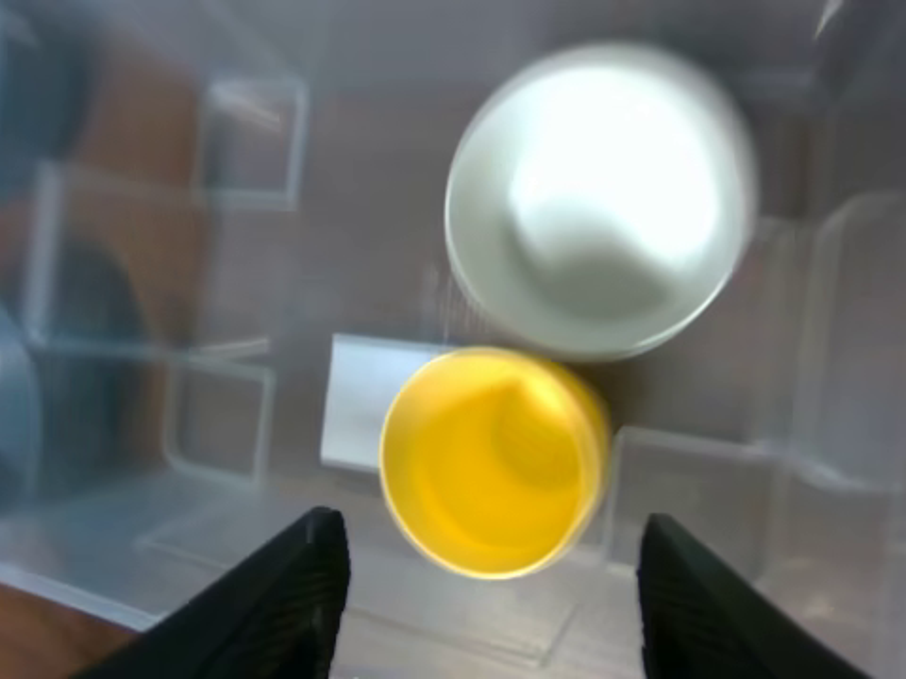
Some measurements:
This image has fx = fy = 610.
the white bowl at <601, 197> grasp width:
11.9 cm
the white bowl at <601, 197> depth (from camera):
25.8 cm
